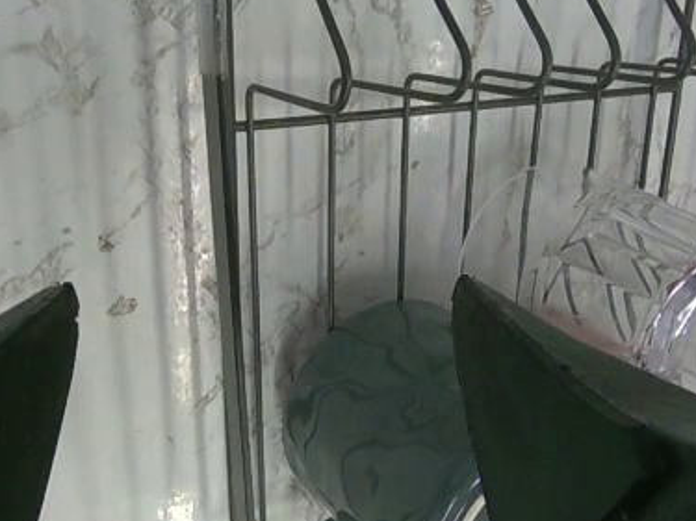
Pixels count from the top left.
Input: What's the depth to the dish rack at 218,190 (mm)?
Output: 263 mm
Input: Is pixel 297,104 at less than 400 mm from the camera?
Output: yes
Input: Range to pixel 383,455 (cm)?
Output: 23.6 cm
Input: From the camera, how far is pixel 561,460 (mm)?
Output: 98 mm
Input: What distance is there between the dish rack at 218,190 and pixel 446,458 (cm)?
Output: 12.1 cm
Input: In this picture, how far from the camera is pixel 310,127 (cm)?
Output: 27.2 cm
